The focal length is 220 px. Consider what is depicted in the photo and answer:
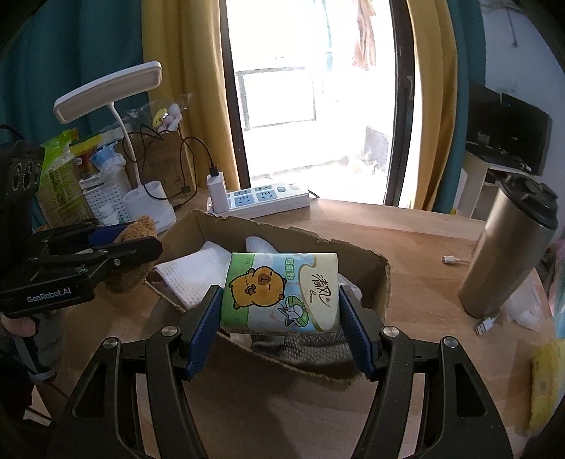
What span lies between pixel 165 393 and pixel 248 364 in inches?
6.62

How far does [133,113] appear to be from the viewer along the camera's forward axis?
35.0 cm

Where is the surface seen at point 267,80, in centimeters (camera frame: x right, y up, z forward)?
(-8.3, 106.1, 127.4)

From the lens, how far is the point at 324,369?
0.122m

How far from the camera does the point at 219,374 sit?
179mm

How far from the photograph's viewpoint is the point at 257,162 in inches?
69.74

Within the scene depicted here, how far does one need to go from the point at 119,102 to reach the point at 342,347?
0.749m

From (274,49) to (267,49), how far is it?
4.9 cm

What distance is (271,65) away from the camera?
1.157 m

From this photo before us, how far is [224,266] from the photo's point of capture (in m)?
0.244

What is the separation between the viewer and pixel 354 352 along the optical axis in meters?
0.080

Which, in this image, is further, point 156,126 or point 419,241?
point 156,126

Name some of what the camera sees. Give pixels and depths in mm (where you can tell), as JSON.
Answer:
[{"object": "cartoon orange animal", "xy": [281, 295], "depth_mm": 110}, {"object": "white waffle cloth", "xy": [194, 275], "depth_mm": 221}, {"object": "white charger", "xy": [217, 192], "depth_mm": 342}, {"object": "black lid", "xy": [531, 201]}, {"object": "light wooden table", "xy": [417, 244], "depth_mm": 292}, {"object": "torn brown cardboard box", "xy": [383, 282], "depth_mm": 179}]

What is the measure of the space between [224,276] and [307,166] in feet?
5.178

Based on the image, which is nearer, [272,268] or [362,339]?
[362,339]

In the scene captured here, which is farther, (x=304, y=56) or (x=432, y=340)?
(x=304, y=56)

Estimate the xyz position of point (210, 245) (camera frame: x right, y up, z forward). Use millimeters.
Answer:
(-91, -19, 278)

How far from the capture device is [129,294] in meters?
0.264
